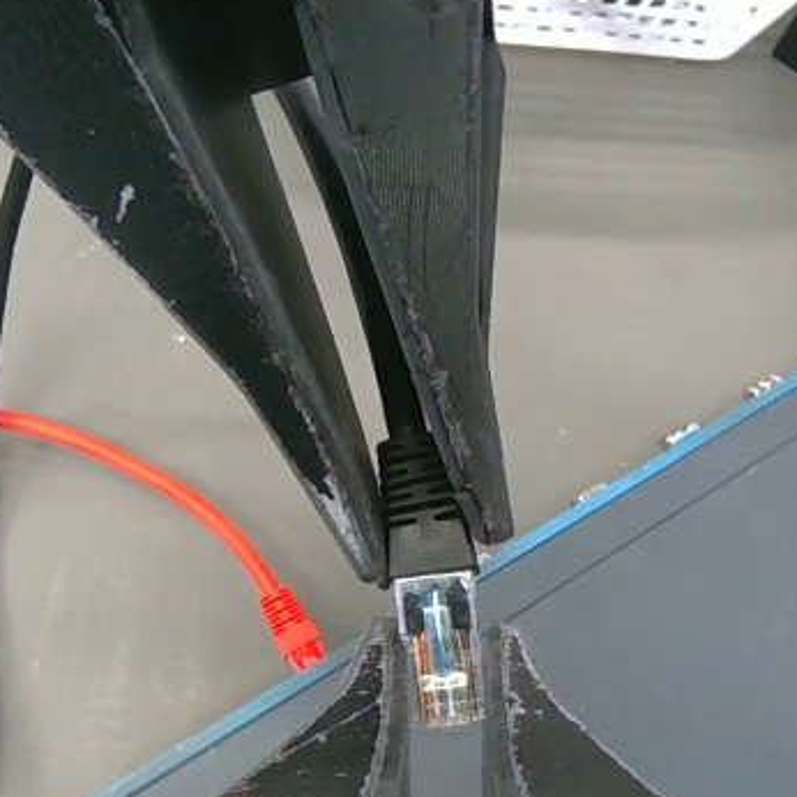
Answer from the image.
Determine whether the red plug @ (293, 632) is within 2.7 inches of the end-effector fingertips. No.
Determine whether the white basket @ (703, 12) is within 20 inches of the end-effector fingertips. Yes.
